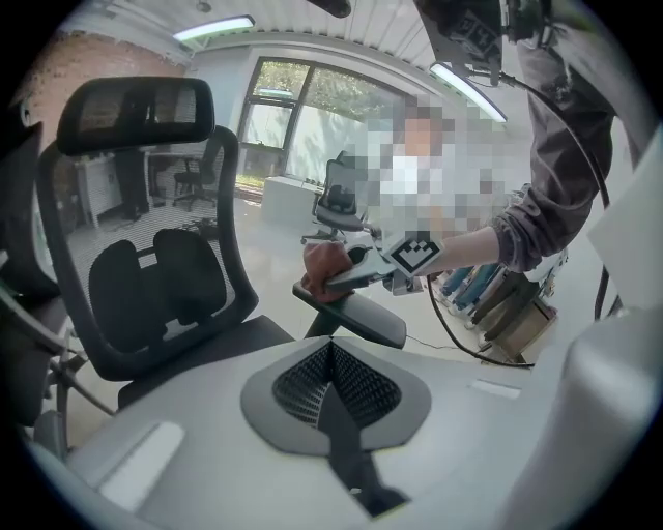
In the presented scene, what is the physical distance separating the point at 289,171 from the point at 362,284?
288.4cm

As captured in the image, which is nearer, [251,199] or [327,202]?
[327,202]

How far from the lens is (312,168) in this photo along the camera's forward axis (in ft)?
8.094

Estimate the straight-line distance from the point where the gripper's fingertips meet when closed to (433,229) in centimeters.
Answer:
16.4

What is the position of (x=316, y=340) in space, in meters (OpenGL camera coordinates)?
(-0.010, -0.053, -0.098)

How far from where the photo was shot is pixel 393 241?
0.636ft

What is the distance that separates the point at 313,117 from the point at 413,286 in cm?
305.4

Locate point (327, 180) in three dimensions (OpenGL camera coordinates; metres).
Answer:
(-0.042, 0.966, -1.739)

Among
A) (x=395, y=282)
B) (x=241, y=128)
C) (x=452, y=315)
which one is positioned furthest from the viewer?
(x=241, y=128)

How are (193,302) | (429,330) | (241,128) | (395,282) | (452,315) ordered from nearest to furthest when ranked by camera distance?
(395,282)
(193,302)
(429,330)
(452,315)
(241,128)

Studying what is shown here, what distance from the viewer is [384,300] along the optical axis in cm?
139.8

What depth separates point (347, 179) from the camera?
174.2 cm

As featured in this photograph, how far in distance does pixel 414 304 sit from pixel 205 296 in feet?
5.522

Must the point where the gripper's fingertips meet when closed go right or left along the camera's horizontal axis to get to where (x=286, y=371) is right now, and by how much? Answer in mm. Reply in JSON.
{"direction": "left", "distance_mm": 30}

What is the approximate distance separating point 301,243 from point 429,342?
5.319 feet

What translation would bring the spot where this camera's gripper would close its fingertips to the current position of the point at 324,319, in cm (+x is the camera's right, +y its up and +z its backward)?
(-2.3, -7.4, -22.1)

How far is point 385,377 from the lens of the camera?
0.060m

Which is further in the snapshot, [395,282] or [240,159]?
[240,159]

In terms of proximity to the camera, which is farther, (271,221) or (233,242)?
(271,221)

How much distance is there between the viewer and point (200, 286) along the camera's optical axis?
308 millimetres

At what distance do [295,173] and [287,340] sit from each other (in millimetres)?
2812

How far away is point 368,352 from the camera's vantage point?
8.2 centimetres

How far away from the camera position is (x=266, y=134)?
6.949ft

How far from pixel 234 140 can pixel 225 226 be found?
9.78 inches

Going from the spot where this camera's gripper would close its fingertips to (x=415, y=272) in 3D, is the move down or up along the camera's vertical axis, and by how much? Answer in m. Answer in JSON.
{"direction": "up", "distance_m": 0.037}

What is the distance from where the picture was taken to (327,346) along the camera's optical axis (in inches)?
3.80

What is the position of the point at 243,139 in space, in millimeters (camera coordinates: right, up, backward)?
(-1538, 2161, -2121)
